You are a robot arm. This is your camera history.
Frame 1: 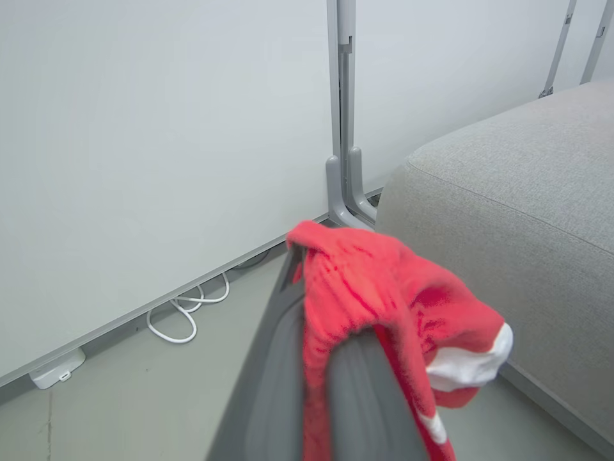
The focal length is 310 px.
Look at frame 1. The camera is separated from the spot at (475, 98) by 39.3 inches.
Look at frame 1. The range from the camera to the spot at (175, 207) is 24.2 inches.
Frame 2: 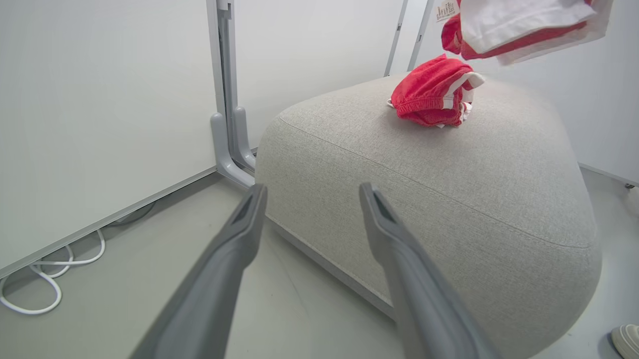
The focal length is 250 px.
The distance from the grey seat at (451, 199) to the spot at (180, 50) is 23.8 inches.
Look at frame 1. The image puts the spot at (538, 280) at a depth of 14.1 inches.
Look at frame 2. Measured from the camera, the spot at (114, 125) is 18.9 inches away.
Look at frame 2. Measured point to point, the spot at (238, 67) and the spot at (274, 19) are 6.9 inches apart.
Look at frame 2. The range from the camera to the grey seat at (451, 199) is 12.3 inches.
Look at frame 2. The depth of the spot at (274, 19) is 26.6 inches.
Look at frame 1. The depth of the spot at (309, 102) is 26.6 inches.
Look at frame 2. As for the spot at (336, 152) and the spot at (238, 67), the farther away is the spot at (238, 67).
